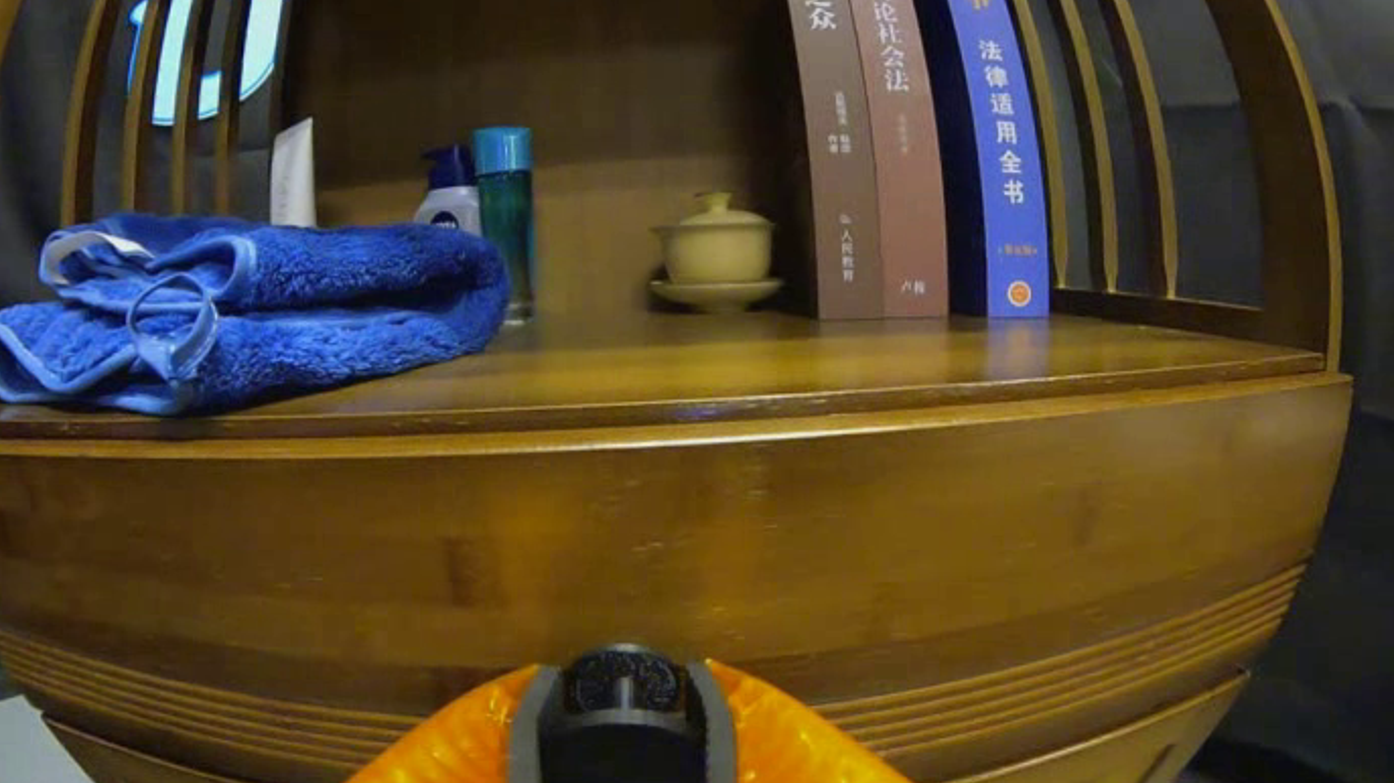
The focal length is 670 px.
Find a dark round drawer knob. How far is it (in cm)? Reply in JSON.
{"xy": [623, 737], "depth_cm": 10.4}
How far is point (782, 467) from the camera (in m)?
0.14
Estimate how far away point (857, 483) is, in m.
0.14
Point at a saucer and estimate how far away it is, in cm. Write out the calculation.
Location: (717, 297)
Endpoints: (656, 295), (770, 295)
Span in pixels = 770 - 656 = 114 px
Actual span ≈ 7.0 cm
Distance from the camera = focal length * actual span / span in pixels = 670 * 7.0 / 114 = 41.1 cm
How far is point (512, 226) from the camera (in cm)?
40.1
